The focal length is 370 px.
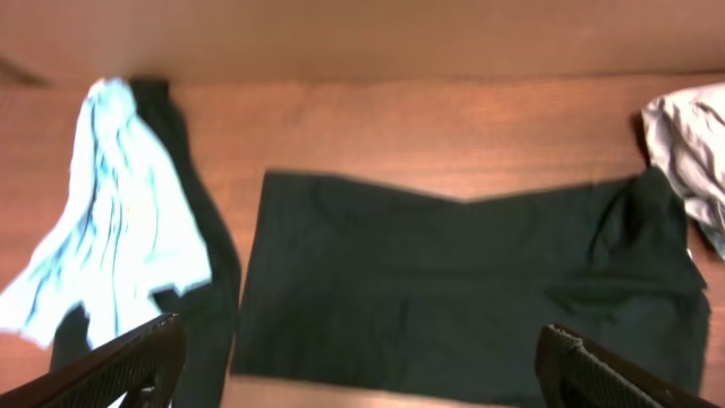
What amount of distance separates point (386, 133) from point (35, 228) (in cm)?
53.6

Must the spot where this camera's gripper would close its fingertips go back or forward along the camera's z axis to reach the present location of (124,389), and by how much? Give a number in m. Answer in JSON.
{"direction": "back", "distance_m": 0.023}

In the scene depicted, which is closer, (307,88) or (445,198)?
(445,198)

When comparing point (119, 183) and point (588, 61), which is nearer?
point (119, 183)

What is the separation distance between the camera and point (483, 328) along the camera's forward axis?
49.2cm

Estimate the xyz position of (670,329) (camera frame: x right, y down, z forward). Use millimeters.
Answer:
(412, 167, 490)

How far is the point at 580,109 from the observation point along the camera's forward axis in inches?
23.58

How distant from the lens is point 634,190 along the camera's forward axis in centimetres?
53.1

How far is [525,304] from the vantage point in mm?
501

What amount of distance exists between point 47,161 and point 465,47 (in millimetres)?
657

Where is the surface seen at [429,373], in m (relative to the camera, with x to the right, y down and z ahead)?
(0.086, 0.219, 0.476)

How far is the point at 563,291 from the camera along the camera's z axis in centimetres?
50.3

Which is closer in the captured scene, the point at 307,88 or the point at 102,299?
the point at 102,299

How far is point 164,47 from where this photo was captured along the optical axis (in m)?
0.515

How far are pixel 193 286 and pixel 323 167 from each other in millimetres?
245

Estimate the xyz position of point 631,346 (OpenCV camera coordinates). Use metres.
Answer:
(0.357, 0.188, 0.486)

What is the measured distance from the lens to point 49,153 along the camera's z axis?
22.24 inches

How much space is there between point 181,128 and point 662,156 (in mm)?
729

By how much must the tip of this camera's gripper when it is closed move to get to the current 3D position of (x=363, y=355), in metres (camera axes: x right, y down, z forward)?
(0.000, 0.163, 0.387)

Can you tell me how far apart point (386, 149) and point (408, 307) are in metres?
0.239

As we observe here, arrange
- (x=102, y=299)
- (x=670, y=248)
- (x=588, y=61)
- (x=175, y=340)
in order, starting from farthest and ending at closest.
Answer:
1. (x=588, y=61)
2. (x=670, y=248)
3. (x=102, y=299)
4. (x=175, y=340)

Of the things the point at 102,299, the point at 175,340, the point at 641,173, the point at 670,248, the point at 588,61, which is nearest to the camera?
the point at 175,340

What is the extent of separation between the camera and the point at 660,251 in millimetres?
505

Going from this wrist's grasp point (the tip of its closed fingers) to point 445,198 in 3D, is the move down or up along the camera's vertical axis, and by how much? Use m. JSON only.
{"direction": "up", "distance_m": 0.043}

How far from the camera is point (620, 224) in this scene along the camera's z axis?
0.526 metres

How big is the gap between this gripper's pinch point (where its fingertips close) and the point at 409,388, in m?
0.431

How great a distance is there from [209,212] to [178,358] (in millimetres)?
472
